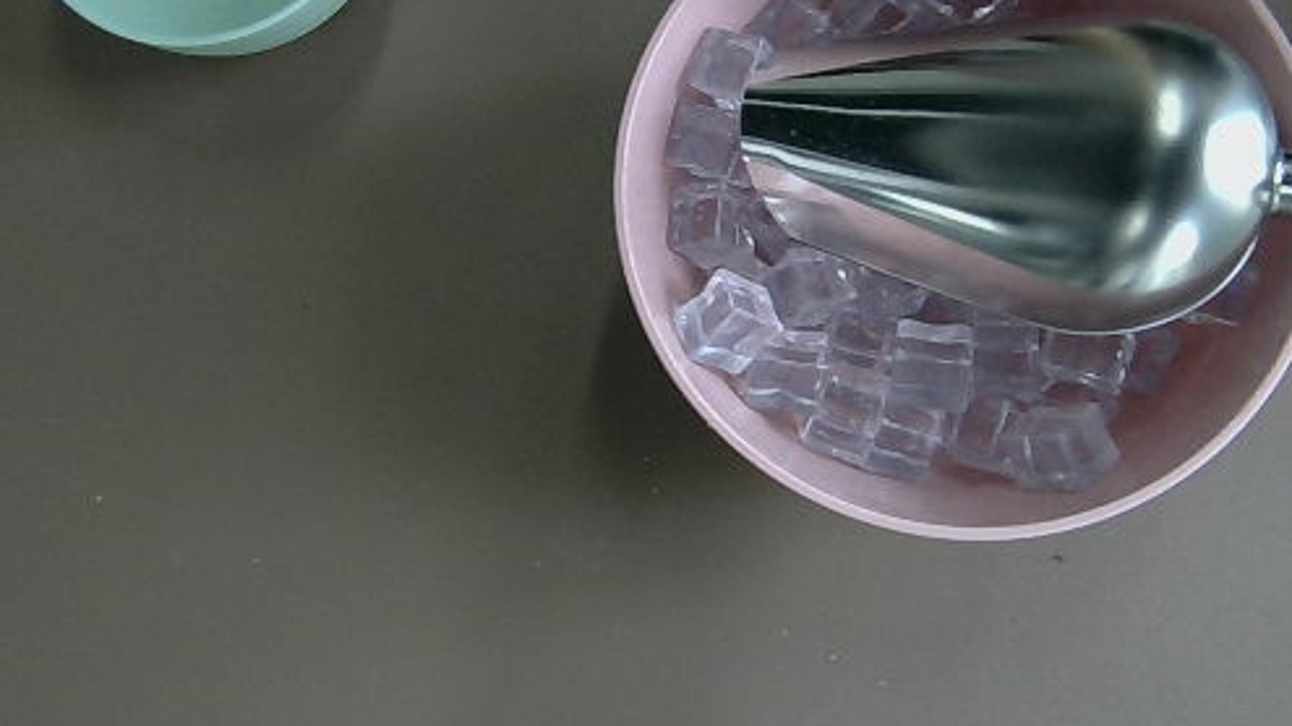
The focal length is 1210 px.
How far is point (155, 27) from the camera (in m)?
0.444
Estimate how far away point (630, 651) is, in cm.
42.5
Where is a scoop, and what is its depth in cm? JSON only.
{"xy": [1079, 178], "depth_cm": 32.7}
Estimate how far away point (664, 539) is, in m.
0.430
